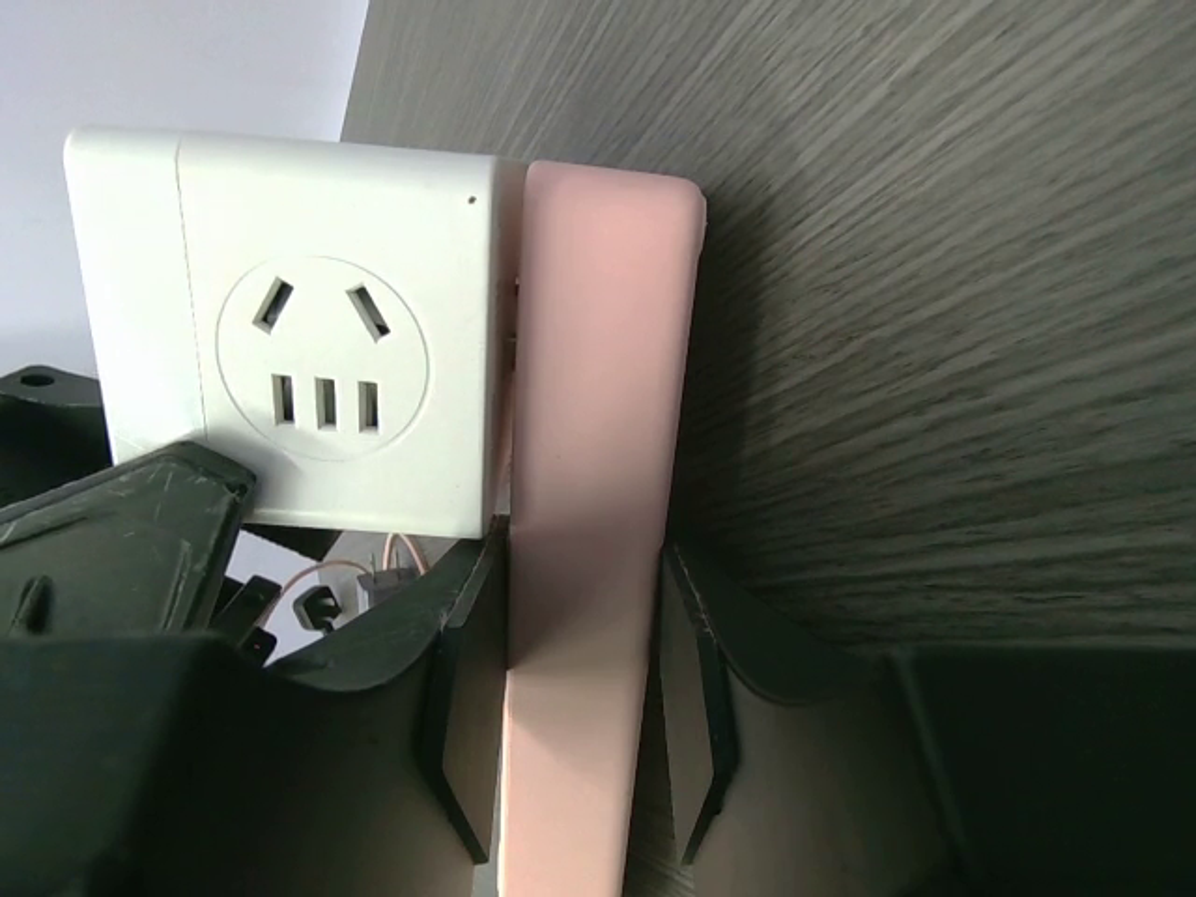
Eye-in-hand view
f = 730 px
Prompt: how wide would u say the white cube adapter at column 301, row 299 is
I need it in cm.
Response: 5.8 centimetres.

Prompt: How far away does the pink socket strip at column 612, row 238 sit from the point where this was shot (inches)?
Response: 4.2 inches.

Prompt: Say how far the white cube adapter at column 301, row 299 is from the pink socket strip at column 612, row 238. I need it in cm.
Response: 4.5 centimetres.

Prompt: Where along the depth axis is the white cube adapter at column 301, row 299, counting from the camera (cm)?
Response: 10.1 centimetres.

